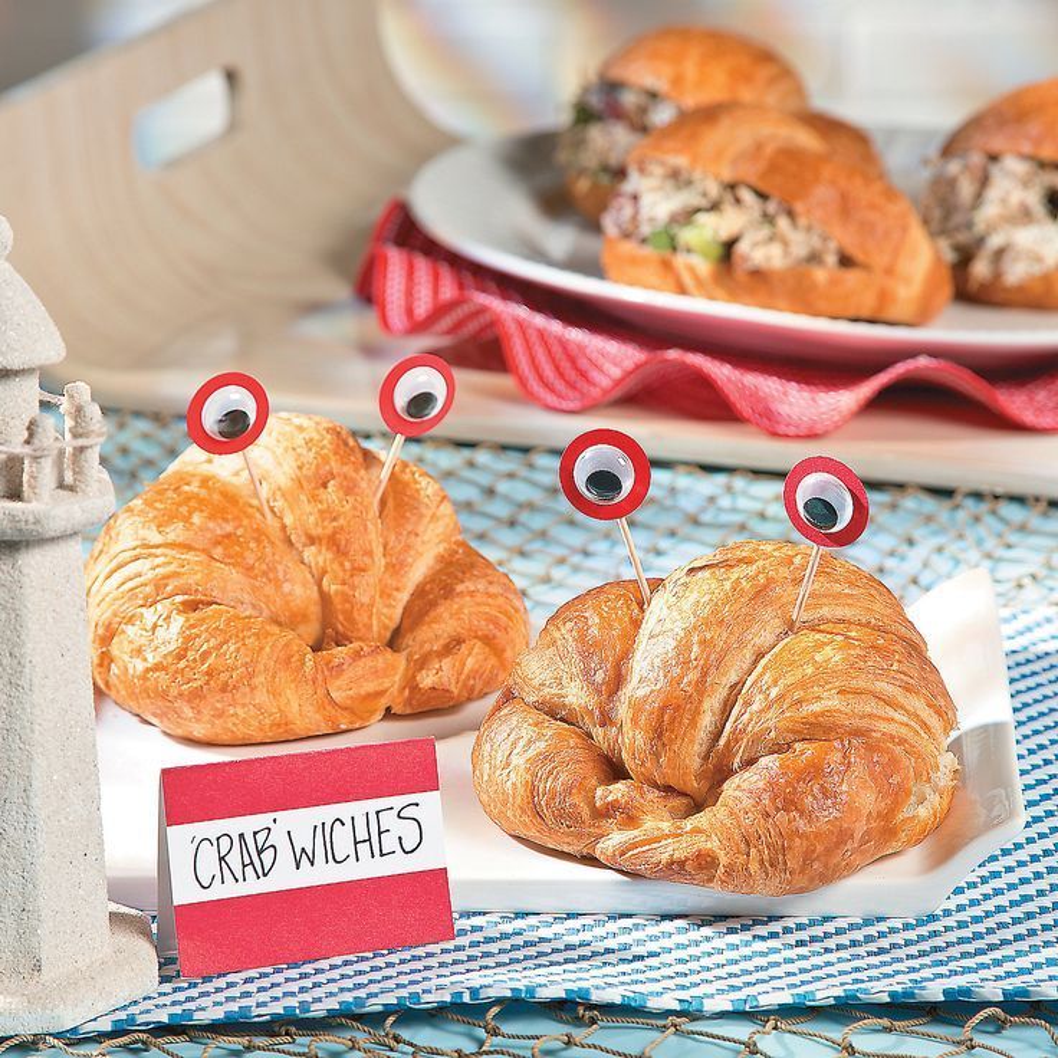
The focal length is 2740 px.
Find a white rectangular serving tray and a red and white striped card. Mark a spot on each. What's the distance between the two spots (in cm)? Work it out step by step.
White rectangular serving tray: pixel (601, 886), depth ≈ 69.8 cm
Red and white striped card: pixel (302, 857), depth ≈ 68.5 cm
Difference in the image plane ≈ 7.6 cm
Depth difference = 69.8 - 68.5 = 1.3 cm
Total distance = √(difference in the image plane² + depth difference²) = √(7.6² + 1.3²) = 7.7 cm
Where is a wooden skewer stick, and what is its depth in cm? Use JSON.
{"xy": [634, 559], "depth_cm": 73.6}
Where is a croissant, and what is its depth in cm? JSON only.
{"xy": [723, 728], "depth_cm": 71.7}
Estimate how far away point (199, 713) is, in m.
0.761
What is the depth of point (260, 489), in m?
0.803
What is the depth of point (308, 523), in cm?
80.8
